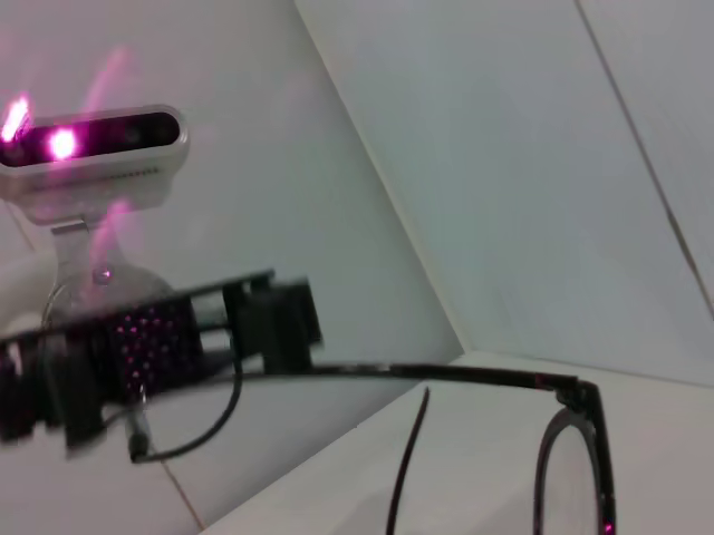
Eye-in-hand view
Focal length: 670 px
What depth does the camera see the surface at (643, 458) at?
49.6 cm

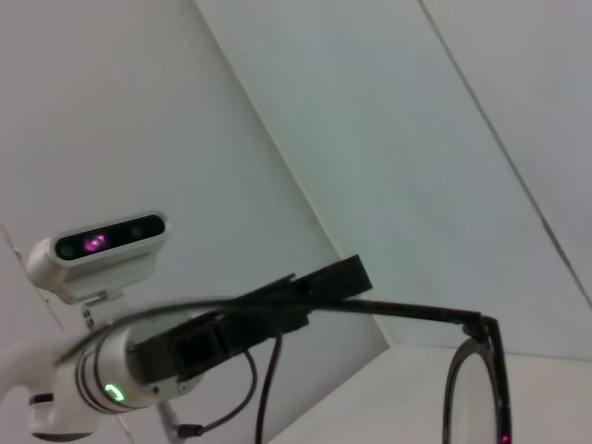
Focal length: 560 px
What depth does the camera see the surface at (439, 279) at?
67.3 cm

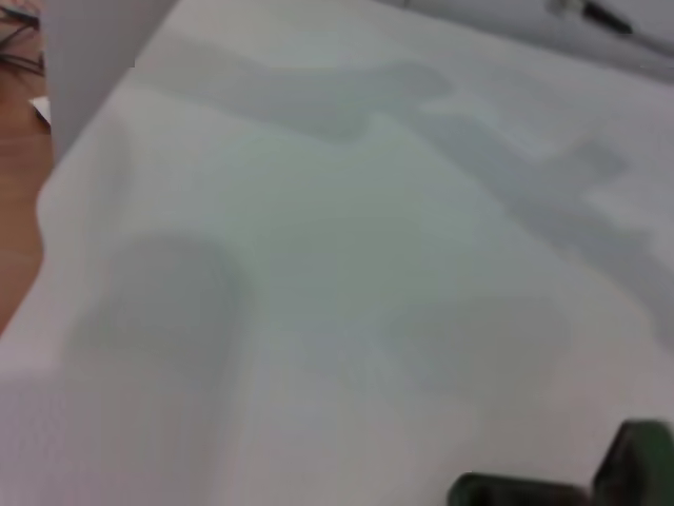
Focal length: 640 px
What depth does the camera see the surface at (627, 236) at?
46.5 cm

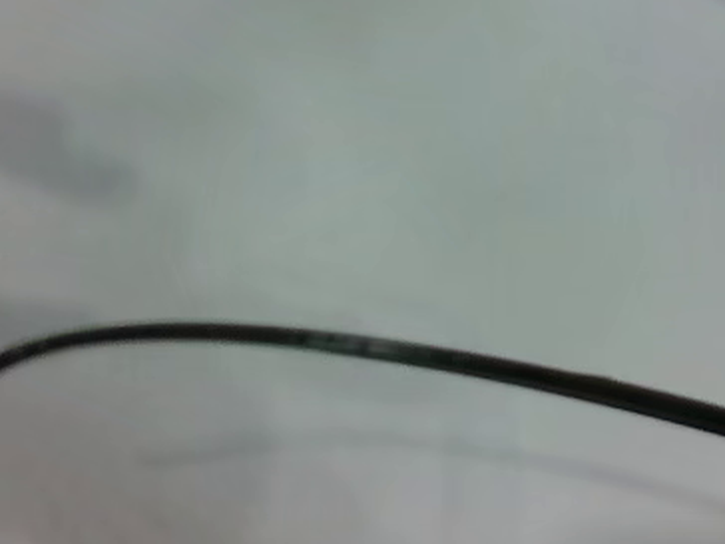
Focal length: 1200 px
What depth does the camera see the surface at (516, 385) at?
32.2 cm

